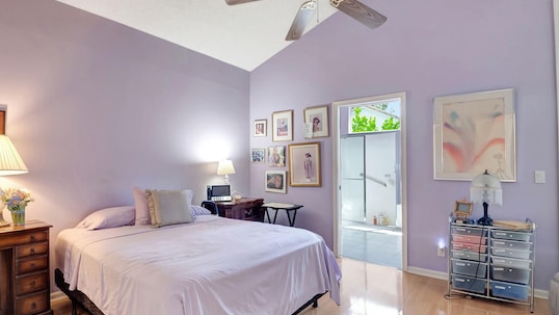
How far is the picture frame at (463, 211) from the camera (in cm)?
321.5
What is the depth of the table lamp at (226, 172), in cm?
456.6
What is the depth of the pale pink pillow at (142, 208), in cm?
321.5
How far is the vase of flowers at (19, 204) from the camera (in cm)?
254.7
